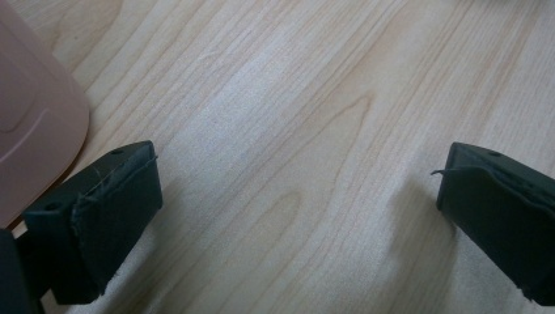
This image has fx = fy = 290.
Q: The surface at <83, 42> and the surface at <268, 178>: which of them is farther from the lens?
A: The surface at <83, 42>
Q: What is the distance between the camera and the surface at <340, 33>?
A: About 0.125 m
Q: Is the surface at <196, 18> more remote from the camera than the surface at <431, 191>? Reply YES or NO.
A: YES
Q: what is distance of the surface at <135, 135> to the camera
A: About 0.105 m
Q: Looking at this photo, what's the depth of the surface at <22, 54>?
A: About 0.076 m
Q: Q: distance between the surface at <135, 135> and the surface at <196, 18>?
A: About 0.061 m
Q: What is the Euclidean distance between the surface at <22, 54> and the surface at <83, 42>?
A: About 0.054 m
